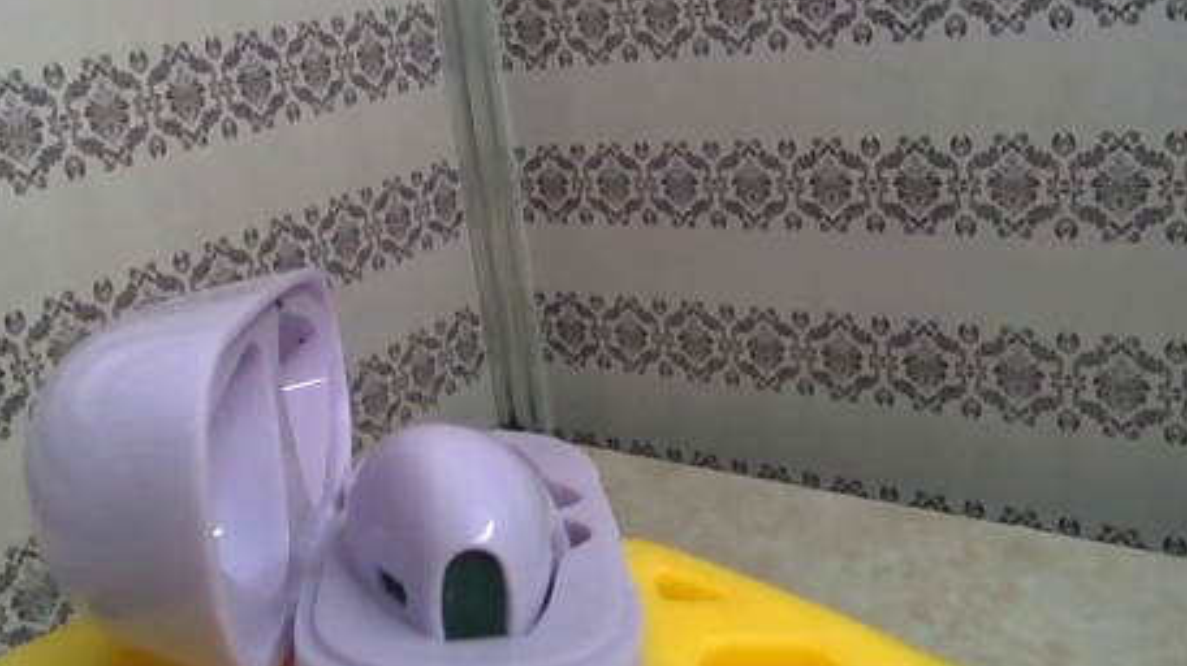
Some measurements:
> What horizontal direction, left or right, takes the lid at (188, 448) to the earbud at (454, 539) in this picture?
right
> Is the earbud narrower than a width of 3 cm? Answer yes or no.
yes
